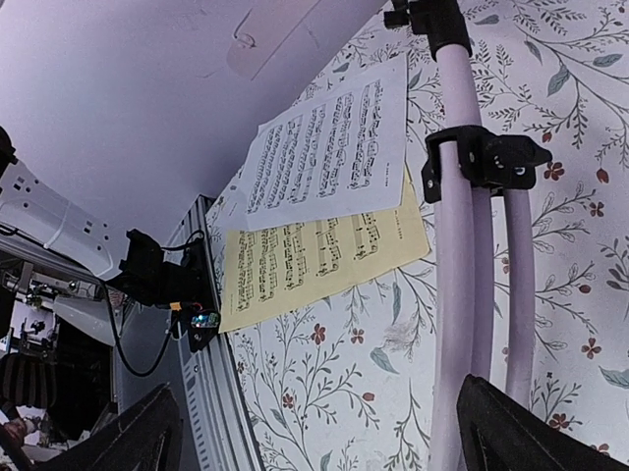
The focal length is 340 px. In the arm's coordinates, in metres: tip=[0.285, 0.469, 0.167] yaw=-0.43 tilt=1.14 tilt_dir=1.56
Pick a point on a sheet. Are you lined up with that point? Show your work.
Sheet: at (282, 269)
Going straight down, the gripper lands at: (474, 394)
Offset right in the image: about -0.189 m
Offset up in the image: about 0.158 m
Image right, in the arm's axes = (cos(yaw), sin(yaw)) = (cos(-0.43), sin(-0.43)) = (0.909, -0.417)
Image up, in the arm's axes = (-sin(yaw), cos(yaw)) = (0.417, 0.909)
Move = offset right * image right + offset up * image up = -0.189 * (0.909, -0.417) + 0.158 * (0.417, 0.909) = (-0.106, 0.222) m
Target = tip + move = (0.285, 0.469) + (-0.106, 0.222) = (0.179, 0.691) m
Length of the move = sqrt((-0.106)^2 + 0.222^2) = 0.246 m
Lined up (within 0.02 m)? 0.246 >= 0.02, so no
